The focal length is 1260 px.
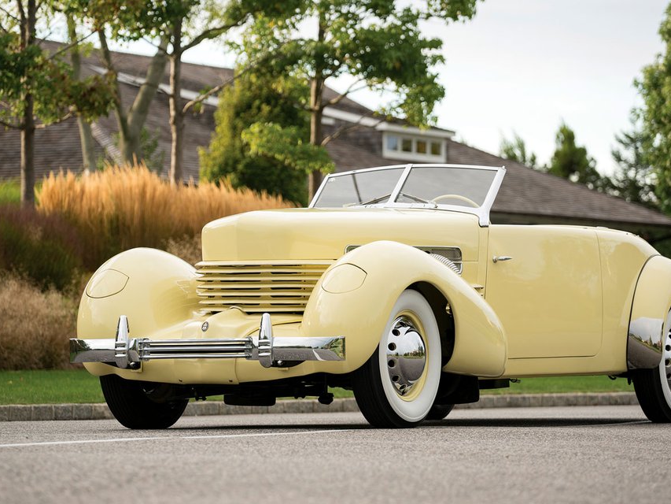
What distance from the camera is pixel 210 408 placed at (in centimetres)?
1270

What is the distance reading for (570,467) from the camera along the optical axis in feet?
19.9

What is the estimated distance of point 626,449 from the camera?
23.1ft

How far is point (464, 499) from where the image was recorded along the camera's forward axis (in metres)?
4.94

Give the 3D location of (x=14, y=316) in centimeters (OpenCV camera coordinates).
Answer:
(-414, 84, 1626)

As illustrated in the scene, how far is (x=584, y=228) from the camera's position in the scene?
982 cm

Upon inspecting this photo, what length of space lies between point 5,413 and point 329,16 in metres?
14.8

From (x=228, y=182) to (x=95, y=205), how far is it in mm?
2864

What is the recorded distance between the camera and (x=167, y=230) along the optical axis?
1930cm

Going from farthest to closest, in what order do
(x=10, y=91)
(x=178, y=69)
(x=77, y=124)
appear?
1. (x=77, y=124)
2. (x=178, y=69)
3. (x=10, y=91)

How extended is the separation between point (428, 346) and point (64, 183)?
12.8m

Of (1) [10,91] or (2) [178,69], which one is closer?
(1) [10,91]

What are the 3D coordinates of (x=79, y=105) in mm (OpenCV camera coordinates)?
(-4022, -2289, 19760)

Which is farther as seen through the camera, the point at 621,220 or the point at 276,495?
the point at 621,220

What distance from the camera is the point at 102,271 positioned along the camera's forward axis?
911 cm

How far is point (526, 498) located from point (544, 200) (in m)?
36.8

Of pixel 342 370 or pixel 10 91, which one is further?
pixel 10 91

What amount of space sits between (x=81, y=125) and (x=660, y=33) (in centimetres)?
1753

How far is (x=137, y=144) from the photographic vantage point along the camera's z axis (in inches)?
1071

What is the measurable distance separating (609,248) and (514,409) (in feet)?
15.9

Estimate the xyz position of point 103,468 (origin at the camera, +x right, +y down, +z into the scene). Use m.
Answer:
(-1.03, 0.96, 5.58)

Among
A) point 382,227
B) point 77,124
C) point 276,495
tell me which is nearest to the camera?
point 276,495

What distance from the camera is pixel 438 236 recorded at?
29.4 feet
